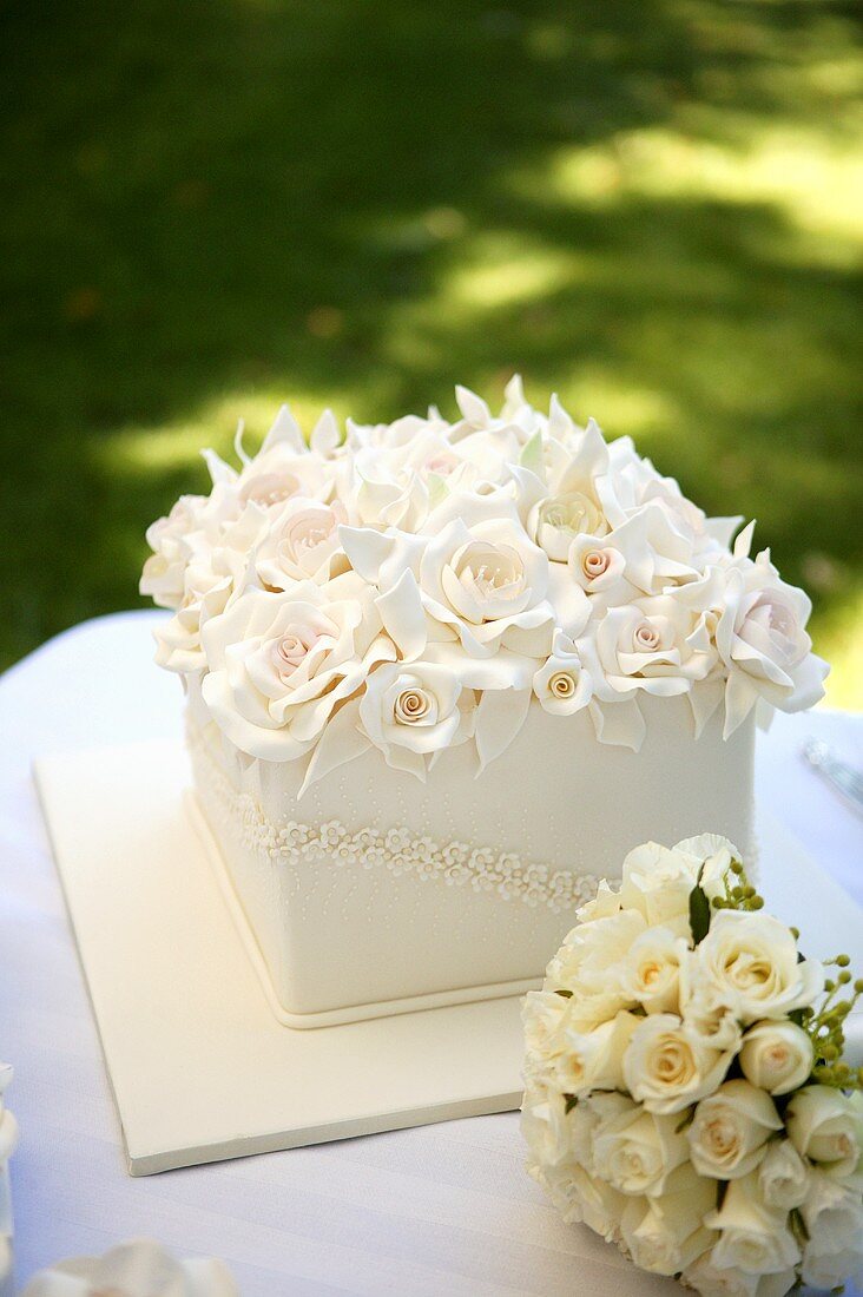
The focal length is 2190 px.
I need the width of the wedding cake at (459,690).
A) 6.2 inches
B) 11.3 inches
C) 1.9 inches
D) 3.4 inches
B

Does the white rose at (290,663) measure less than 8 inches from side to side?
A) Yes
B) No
A

